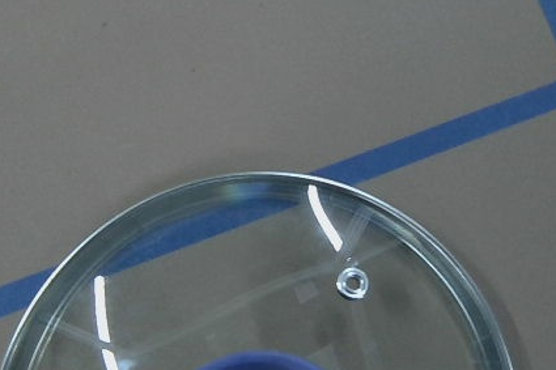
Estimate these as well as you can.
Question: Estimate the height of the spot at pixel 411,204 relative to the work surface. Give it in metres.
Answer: 0.000 meters

